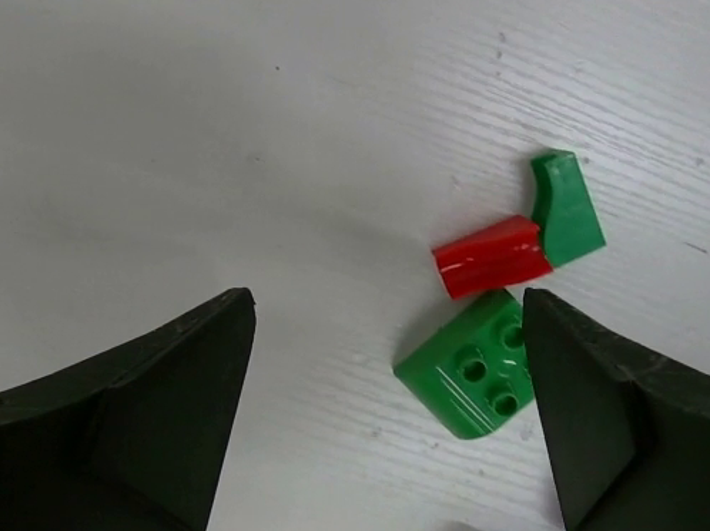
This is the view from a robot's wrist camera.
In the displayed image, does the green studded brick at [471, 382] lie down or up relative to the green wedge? Down.
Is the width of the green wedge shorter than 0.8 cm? Nope.
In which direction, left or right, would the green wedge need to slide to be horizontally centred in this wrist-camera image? Left.
